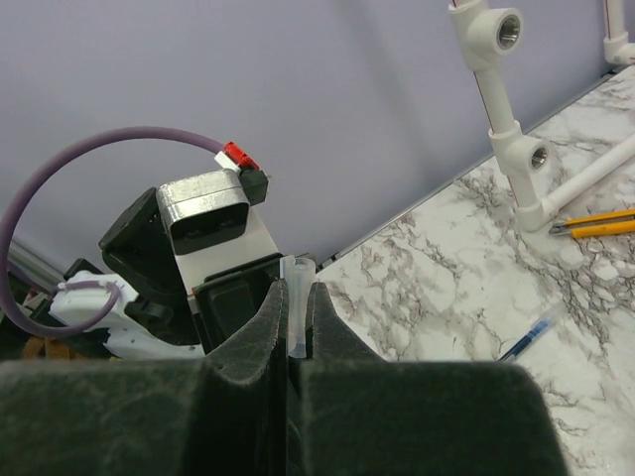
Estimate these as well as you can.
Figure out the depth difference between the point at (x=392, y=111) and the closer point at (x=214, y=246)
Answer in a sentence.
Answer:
Along the optical axis, the point at (x=392, y=111) is offset behind the point at (x=214, y=246) by 16.8 inches.
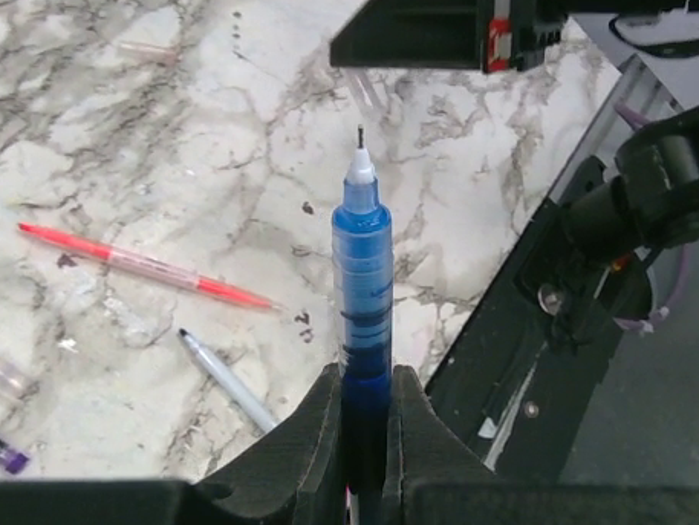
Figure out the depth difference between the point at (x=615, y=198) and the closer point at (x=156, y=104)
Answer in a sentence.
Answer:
Along the optical axis, the point at (x=615, y=198) is offset behind the point at (x=156, y=104) by 3.1 inches.
